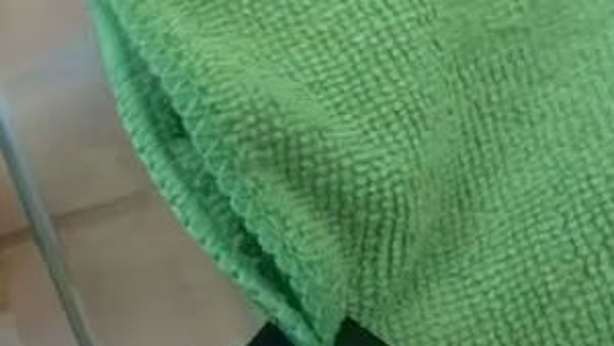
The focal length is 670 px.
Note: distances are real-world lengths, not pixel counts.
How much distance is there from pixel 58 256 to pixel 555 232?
0.449 feet

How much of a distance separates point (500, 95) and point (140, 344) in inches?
4.69

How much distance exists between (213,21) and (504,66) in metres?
0.07

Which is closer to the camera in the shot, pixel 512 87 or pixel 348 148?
pixel 348 148

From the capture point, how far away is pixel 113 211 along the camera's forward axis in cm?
18.9

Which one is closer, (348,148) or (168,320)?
(348,148)

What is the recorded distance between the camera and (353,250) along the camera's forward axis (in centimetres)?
12.0

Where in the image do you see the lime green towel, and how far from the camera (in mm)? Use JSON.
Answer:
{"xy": [553, 119], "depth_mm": 150}

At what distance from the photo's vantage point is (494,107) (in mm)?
148

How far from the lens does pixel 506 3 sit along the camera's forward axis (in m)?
0.15

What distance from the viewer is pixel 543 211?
0.477ft

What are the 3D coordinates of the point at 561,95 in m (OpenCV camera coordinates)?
(0.055, -0.017, 0.151)

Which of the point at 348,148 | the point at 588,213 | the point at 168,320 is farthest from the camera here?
the point at 168,320

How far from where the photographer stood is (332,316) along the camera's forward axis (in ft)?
0.34

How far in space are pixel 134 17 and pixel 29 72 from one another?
91 mm

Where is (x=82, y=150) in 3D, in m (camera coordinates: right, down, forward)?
(-0.066, -0.007, 0.191)

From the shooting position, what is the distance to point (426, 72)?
5.35 inches

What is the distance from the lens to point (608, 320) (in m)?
0.14
